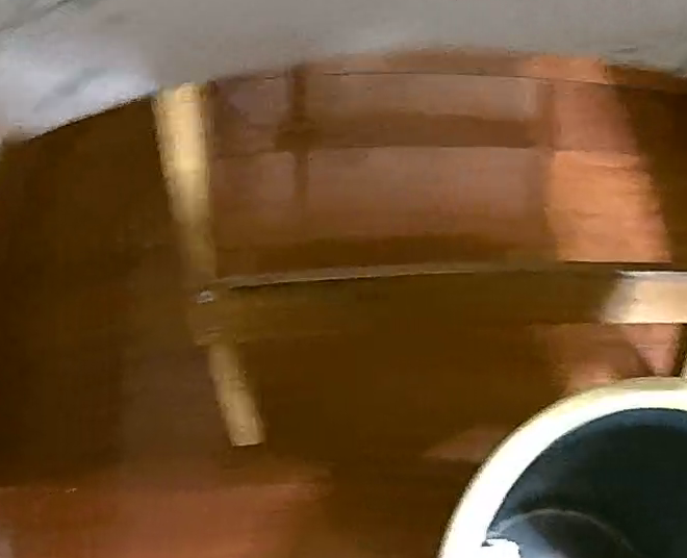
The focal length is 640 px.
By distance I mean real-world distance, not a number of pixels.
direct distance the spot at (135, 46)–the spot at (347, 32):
3.1 centimetres
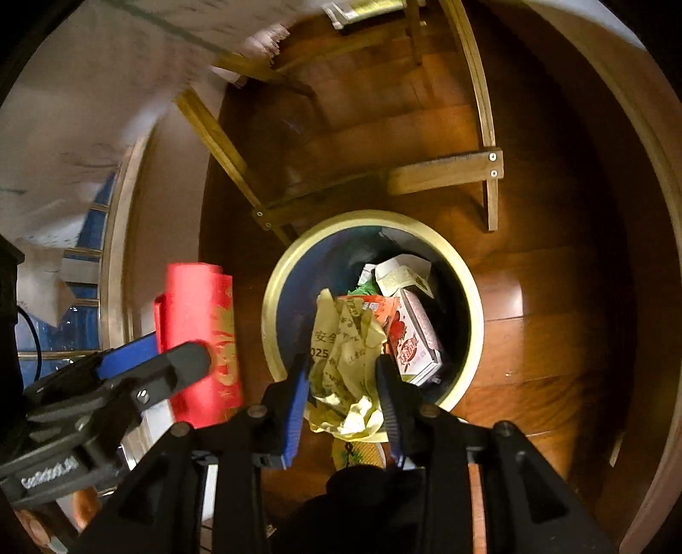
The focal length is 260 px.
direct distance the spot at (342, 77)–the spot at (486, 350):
78.6 centimetres
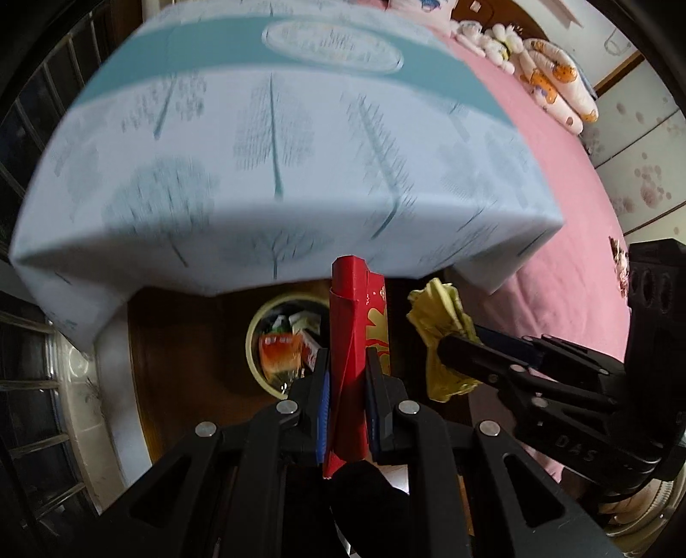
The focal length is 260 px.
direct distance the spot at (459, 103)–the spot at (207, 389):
86.7 centimetres
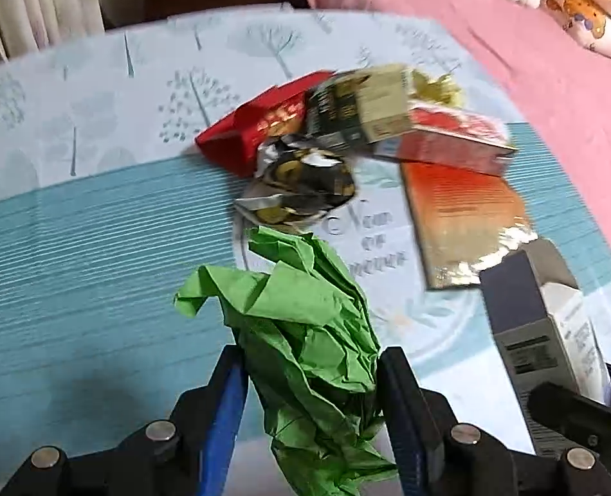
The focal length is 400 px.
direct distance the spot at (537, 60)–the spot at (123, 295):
113.8 centimetres
